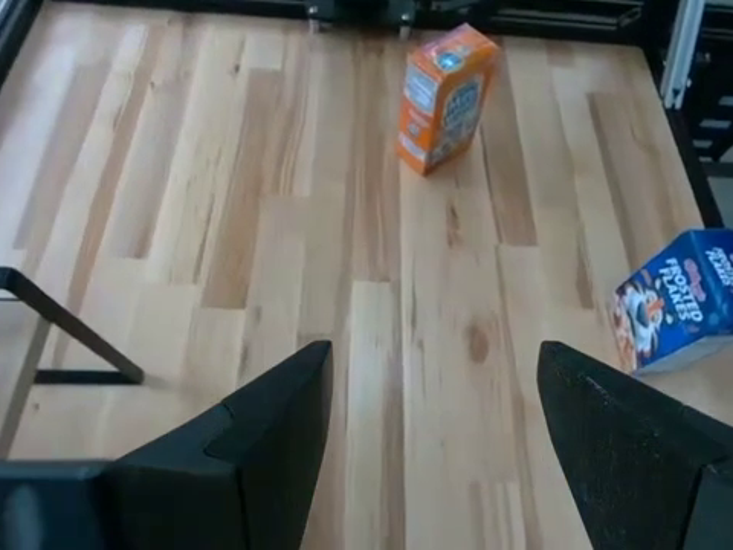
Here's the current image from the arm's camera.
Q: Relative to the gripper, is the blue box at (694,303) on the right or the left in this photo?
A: right
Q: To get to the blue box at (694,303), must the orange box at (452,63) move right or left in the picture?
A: right
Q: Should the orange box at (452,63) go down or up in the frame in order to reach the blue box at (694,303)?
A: down
